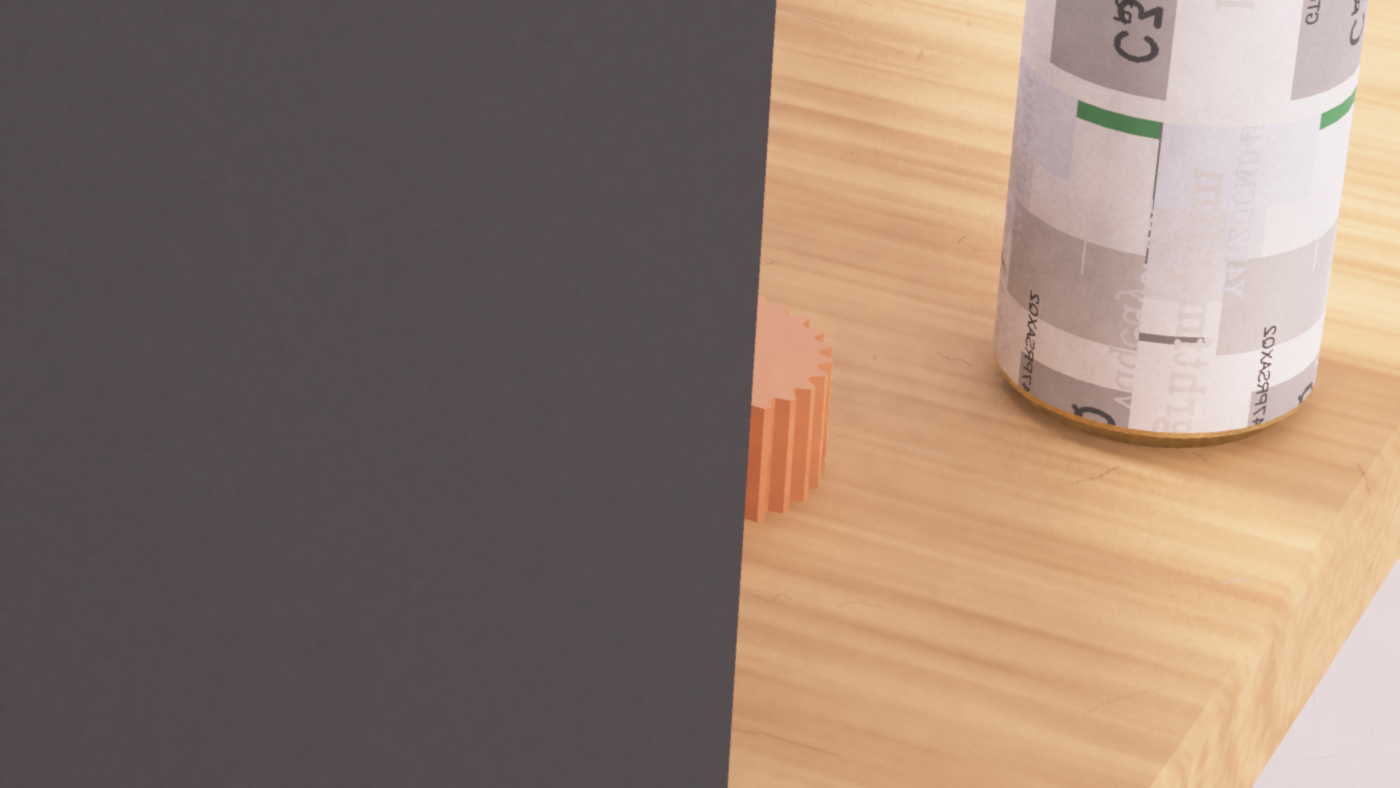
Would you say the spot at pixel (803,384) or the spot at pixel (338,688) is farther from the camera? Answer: The spot at pixel (803,384)
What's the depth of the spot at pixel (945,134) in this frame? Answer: 70.4 cm
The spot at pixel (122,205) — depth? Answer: 32.8 cm
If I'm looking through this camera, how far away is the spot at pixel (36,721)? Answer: 35.2 cm
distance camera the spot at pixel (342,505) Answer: 34.5 cm
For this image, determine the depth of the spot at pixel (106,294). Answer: 33.2 cm
